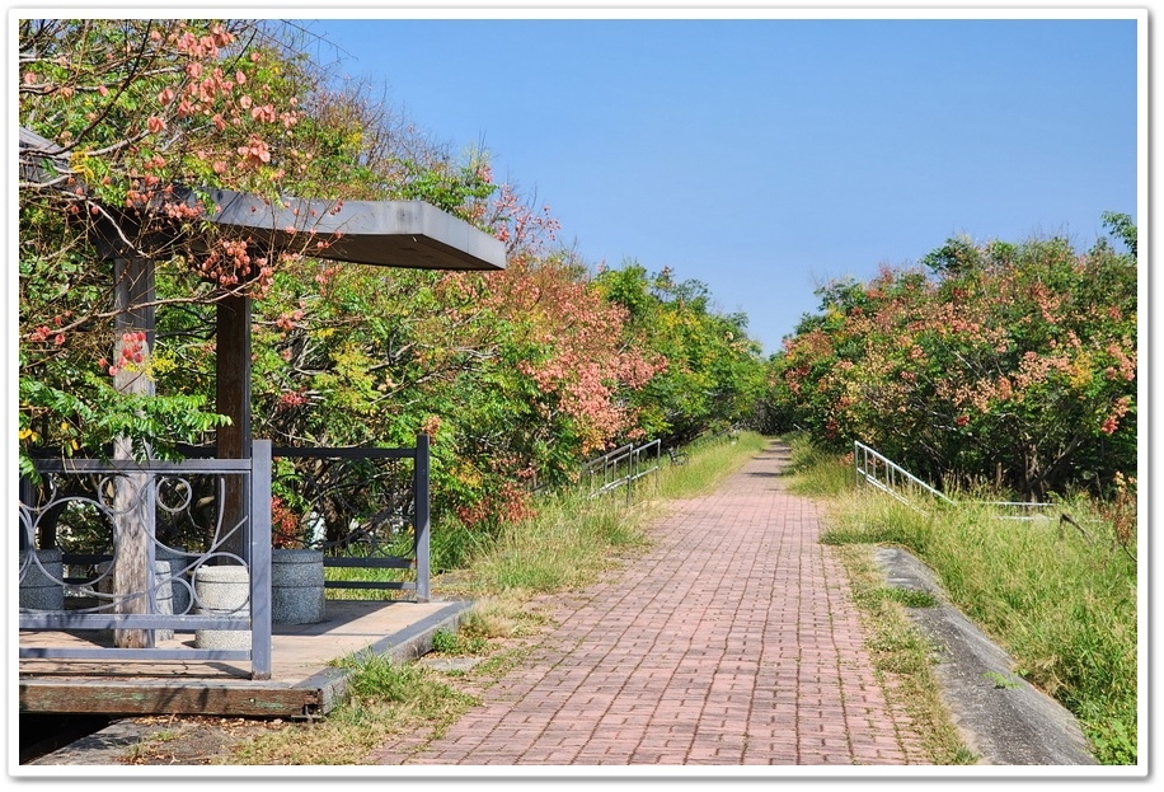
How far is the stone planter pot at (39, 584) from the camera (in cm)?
814.1
